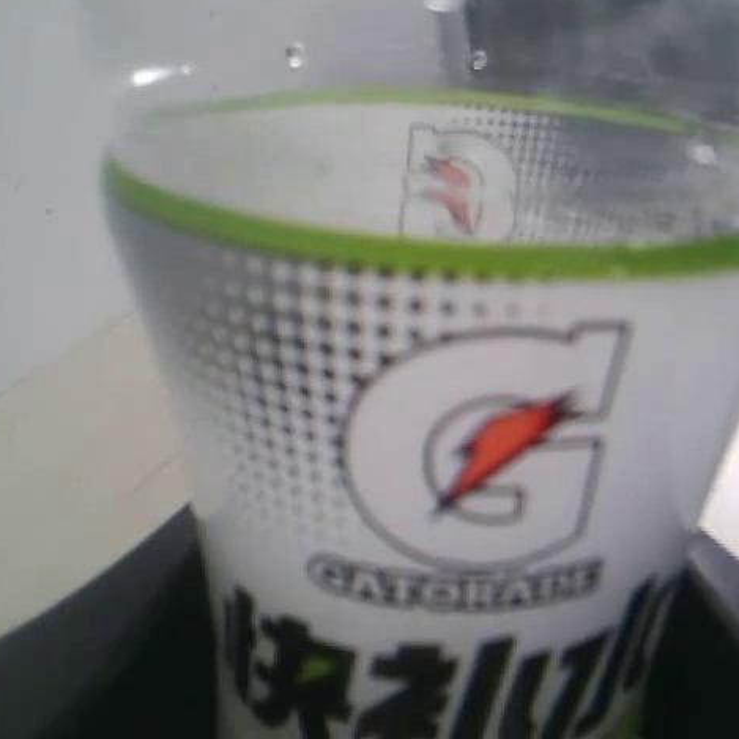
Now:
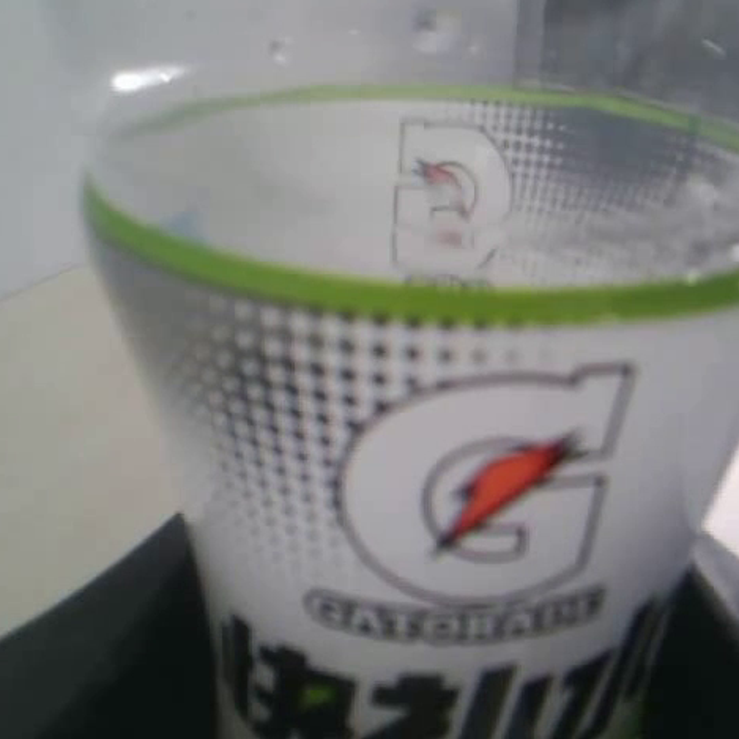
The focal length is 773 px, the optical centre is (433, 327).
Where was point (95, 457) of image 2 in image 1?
[15, 583]
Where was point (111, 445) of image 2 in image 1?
[32, 567]
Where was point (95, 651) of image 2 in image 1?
on the gripper
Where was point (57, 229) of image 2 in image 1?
out of view
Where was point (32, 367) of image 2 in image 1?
out of view
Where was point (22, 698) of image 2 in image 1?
on the gripper
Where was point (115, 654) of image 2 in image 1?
on the gripper
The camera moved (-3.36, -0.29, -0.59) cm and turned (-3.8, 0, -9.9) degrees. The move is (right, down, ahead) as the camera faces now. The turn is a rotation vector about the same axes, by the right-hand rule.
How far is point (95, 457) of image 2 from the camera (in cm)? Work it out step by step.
In image 1: (15, 583)
Lens distortion: small
Without the rotation = (15, 583) rotated by (3.8, 0, 9.9) degrees = (-11, 454)
Shift in x = -11 - 95 = -106 px
Pixels from centre = -11 - 433 = -444 px
Depth = (focal length × move right - pixels from centre × move ahead) / shift = (773 × (-3.36) - (-444) × (-0.59)) / (-106) = (-2597.28 - 261.96) / (-106) = -2859.24 / (-106) = 27.0 cm
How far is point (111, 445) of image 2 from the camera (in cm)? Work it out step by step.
In image 1: (32, 567)
Lens distortion: small
Without the rotation = (32, 567) rotated by (3.8, 0, 9.9) degrees = (8, 441)
Shift in x = 8 - 111 = -103 px
Pixels from centre = 8 - 433 = -425 px
Depth = (focal length × move right - pixels from centre × move ahead) / shift = (773 × (-3.36) - (-425) × (-0.59)) / (-103) = (-2597.28 - 250.75) / (-103) = -2848.03 / (-103) = 27.7 cm
